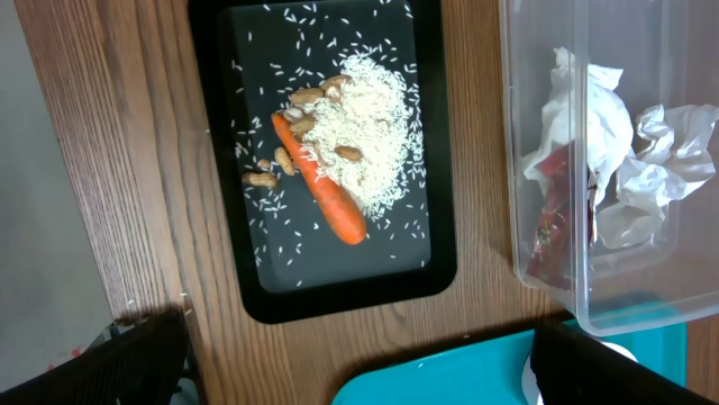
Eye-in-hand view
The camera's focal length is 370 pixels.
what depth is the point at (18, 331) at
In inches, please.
11.9
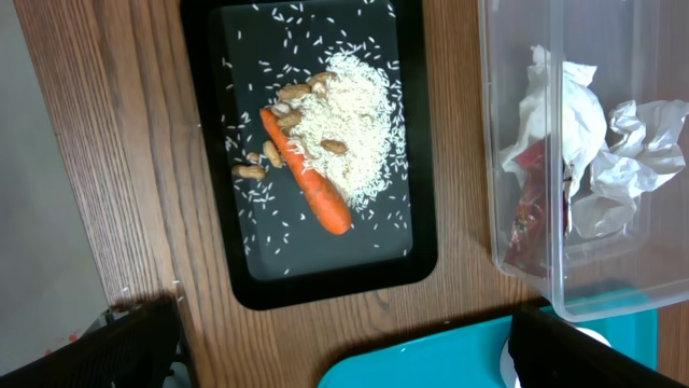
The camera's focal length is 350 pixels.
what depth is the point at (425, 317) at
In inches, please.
14.8
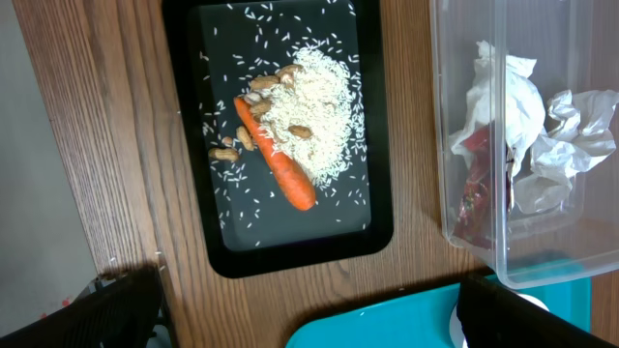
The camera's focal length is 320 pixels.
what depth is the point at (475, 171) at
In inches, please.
12.7
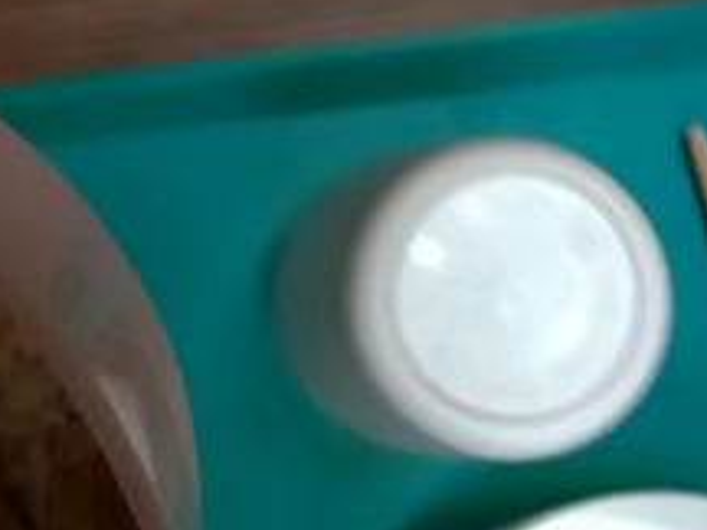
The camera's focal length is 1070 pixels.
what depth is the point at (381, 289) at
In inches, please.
7.5
